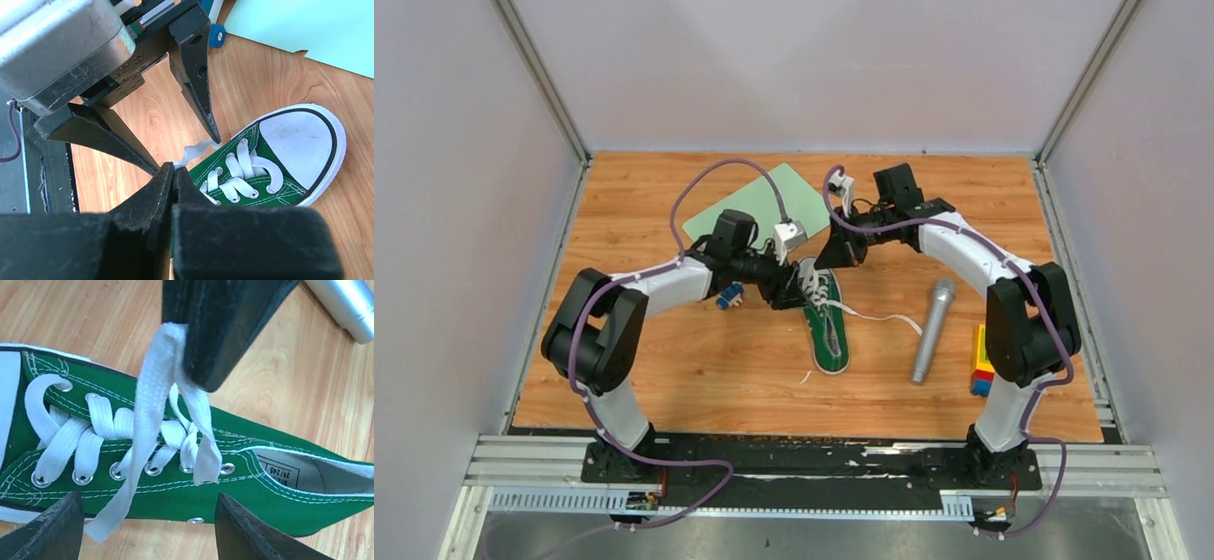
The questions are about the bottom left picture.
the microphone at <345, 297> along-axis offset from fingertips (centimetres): 19.7
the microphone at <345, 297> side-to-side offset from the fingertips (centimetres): 15.2 right
